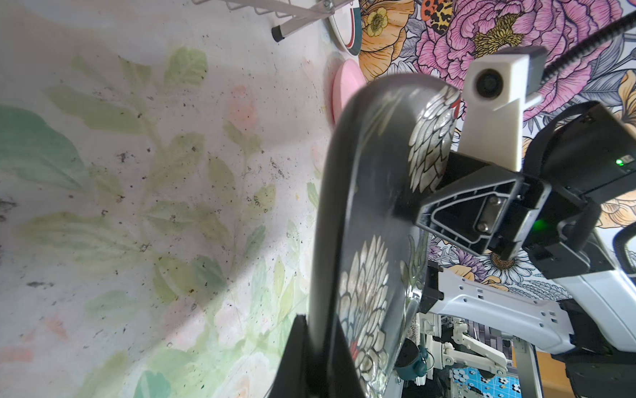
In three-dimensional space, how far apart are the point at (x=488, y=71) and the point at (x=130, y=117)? ~26 cm
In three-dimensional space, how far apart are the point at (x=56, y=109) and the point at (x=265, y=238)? ~19 cm
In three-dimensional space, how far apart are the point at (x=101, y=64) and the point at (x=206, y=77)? ~8 cm
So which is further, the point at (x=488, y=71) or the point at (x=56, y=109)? the point at (x=488, y=71)
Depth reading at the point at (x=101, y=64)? ~15 cm
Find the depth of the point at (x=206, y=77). ~22 cm
